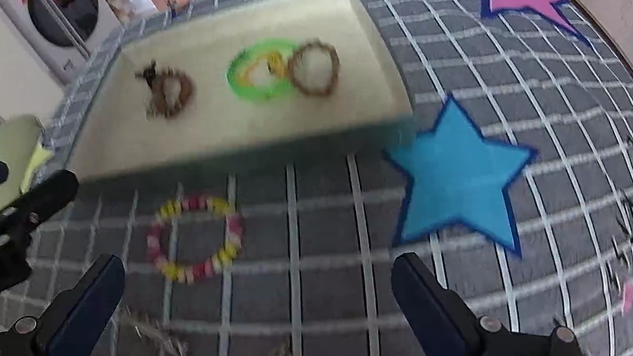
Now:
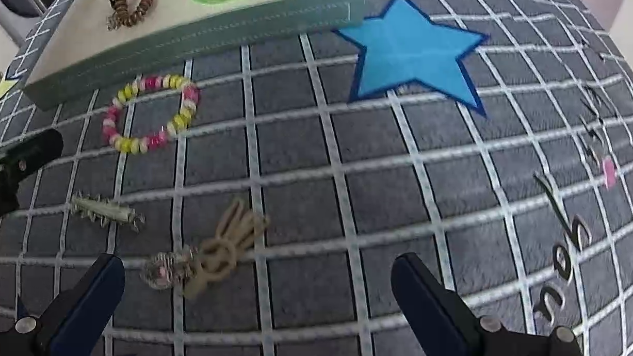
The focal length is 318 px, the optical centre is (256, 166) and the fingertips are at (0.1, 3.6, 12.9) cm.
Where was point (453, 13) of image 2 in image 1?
[504, 122]
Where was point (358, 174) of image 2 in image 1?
[391, 330]
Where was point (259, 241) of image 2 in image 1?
out of view
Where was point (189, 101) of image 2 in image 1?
[233, 235]
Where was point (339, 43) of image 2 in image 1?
[386, 169]
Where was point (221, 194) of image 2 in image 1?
[264, 338]
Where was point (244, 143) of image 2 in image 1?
[287, 289]
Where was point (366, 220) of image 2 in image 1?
out of view
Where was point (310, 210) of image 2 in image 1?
out of view
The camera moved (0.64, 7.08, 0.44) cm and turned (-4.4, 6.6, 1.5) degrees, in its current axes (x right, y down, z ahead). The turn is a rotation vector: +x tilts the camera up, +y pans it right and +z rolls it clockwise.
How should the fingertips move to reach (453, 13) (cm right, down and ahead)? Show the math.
Same point in image 1: (504, 122)
Lens distortion: too large to triangulate
Estimated depth: about 20.0 cm
Right of the camera: about 16.0 cm
Down from the camera: about -12.4 cm
From the fingertips = (right, down, depth) - fingertips = (16.0, -12.4, 20.0) - (0.1, 3.6, 12.9) = (15.9, -16.0, 7.1) cm
Between the fingers? no
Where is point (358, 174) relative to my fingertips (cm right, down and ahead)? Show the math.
Same point in image 1: (391, 330)
Lens distortion: too large to triangulate
Estimated depth: about 15.6 cm
Right of the camera: about 5.2 cm
Down from the camera: about 0.4 cm
From the fingertips = (right, down, depth) - fingertips = (5.2, 0.4, 15.6) - (0.1, 3.6, 12.9) = (5.1, -3.2, 2.7) cm
Between the fingers? no
